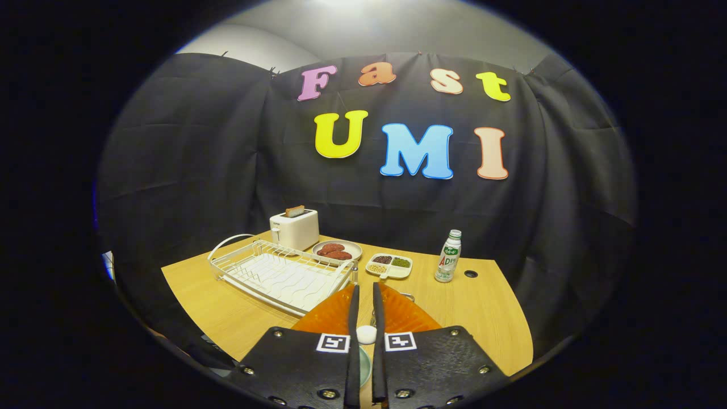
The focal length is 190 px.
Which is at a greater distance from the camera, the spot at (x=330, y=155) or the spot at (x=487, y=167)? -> The spot at (x=330, y=155)
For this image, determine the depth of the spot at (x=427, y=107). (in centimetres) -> 71.3cm
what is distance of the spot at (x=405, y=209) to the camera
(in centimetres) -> 84.0cm
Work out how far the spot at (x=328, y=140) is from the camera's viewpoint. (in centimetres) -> 87.2cm
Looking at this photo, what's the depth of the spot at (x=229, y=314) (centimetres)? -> 27.8cm
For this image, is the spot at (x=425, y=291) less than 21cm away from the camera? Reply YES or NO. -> NO
